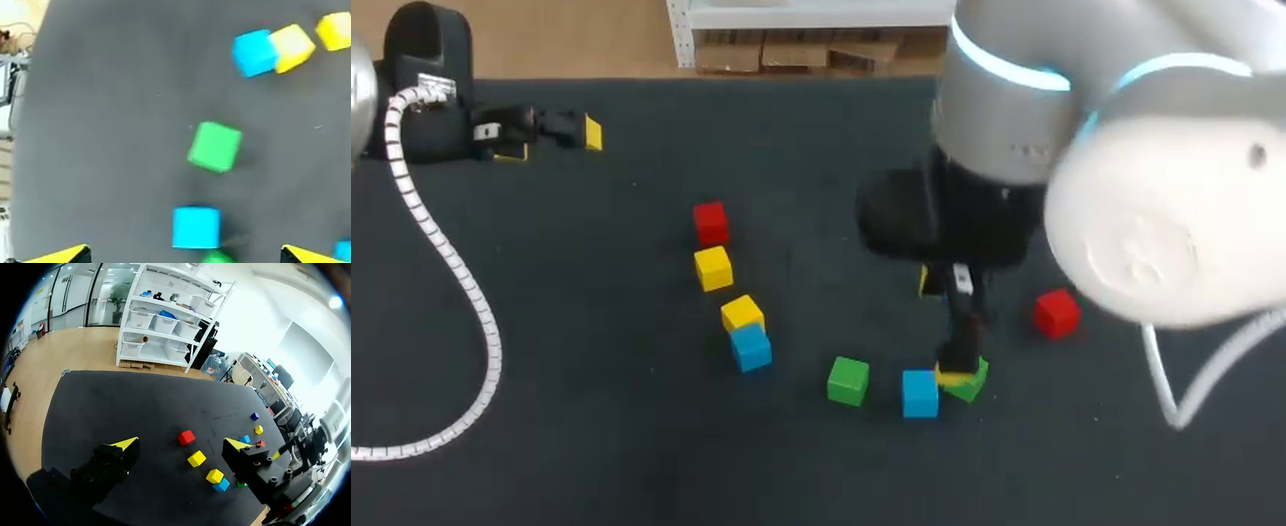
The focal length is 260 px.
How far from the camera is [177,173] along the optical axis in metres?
0.217

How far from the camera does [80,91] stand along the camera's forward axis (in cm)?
24.7

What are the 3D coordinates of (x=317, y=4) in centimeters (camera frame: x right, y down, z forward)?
(16.1, -15.5, 24.7)

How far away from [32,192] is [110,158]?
0.093 metres

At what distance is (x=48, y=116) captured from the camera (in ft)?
0.803

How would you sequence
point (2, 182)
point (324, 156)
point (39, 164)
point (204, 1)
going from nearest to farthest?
1. point (324, 156)
2. point (39, 164)
3. point (204, 1)
4. point (2, 182)

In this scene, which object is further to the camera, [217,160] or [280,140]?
[280,140]

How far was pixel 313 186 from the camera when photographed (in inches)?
7.96

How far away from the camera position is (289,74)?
9.02 inches

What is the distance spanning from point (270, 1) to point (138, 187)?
0.784 feet

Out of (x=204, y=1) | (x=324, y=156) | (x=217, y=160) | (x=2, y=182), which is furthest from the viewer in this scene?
(x=2, y=182)

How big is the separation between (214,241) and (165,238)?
5.1 centimetres

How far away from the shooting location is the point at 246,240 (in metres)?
0.198

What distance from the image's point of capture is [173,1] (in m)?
0.261

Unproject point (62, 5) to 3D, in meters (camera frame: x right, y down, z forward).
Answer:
(-0.145, -0.163, 0.281)

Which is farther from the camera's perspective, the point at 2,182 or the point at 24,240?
the point at 2,182

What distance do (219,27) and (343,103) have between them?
145mm

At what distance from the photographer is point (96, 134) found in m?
0.234

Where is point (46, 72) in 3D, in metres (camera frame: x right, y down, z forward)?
(-0.143, -0.067, 0.258)

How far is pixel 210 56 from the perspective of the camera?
0.241m

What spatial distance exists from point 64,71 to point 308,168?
0.846 ft

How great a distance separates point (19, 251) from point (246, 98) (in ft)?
0.903

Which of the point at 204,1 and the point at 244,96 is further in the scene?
the point at 204,1
